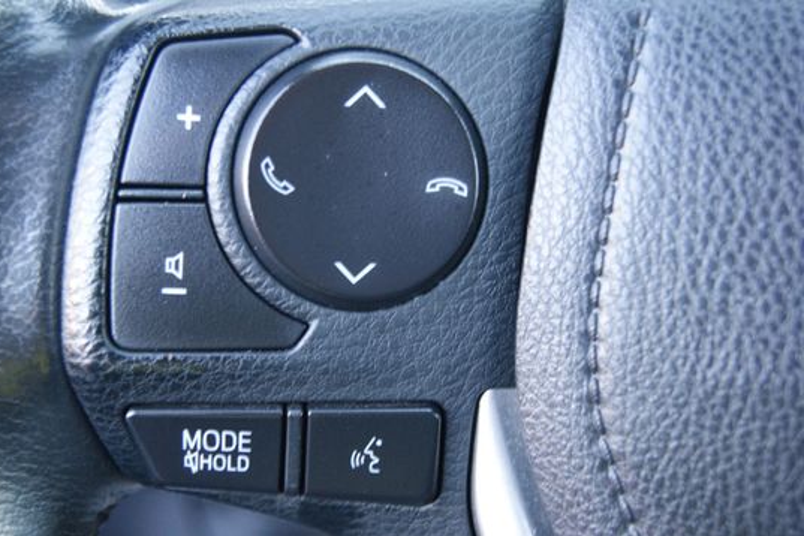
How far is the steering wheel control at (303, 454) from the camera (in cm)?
18.1
